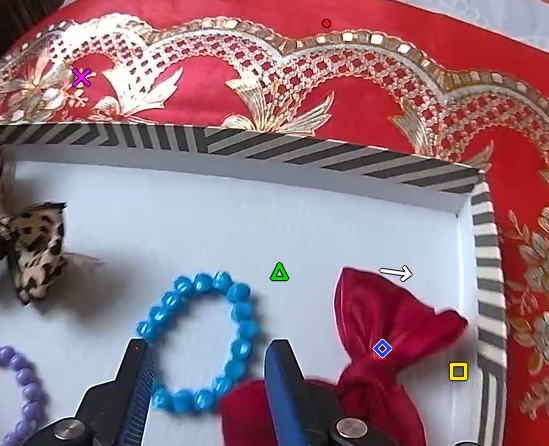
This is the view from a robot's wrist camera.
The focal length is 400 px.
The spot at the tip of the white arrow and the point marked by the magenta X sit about 11.1 inches from each other.
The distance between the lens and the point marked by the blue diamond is 6.0 inches.
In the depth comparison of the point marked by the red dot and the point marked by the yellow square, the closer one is the point marked by the yellow square.
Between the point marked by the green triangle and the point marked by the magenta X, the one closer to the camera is the point marked by the green triangle.
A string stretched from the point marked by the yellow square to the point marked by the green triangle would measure 3.8 inches.
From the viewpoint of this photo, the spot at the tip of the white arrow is 7.5 inches away.
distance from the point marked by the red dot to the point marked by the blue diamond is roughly 8.6 inches
